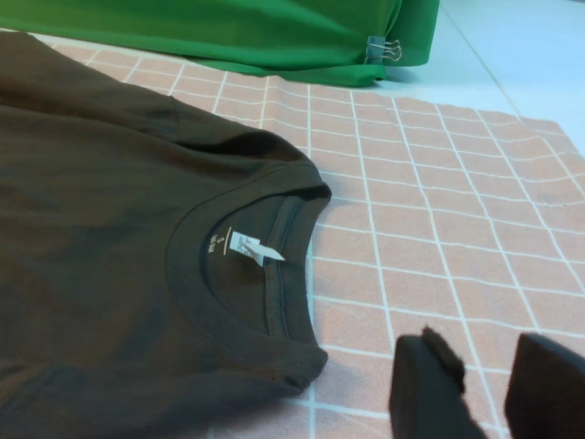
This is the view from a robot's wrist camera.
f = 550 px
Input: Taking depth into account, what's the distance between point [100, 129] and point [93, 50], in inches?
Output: Straight line: 8.6 in.
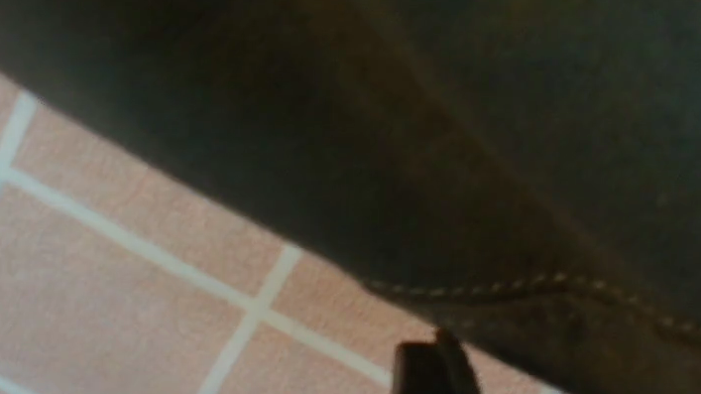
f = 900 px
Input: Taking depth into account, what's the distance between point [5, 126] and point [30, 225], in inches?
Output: Straight line: 0.7 in.
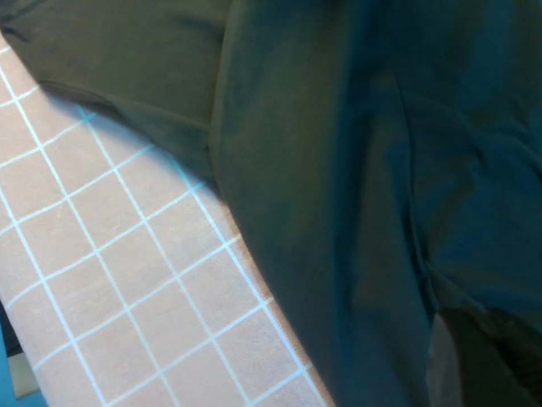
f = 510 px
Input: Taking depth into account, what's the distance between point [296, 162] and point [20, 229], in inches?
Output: Straight line: 7.7 in.
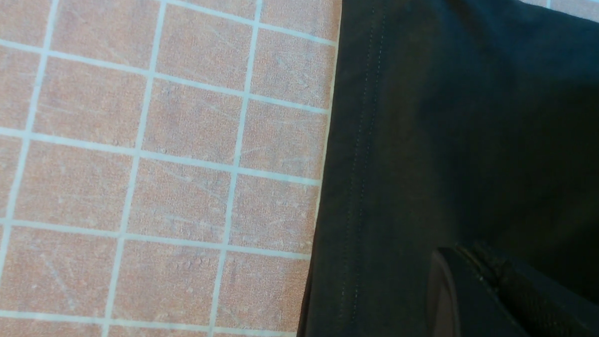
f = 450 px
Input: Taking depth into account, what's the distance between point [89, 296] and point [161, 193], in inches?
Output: Straight line: 2.2 in.
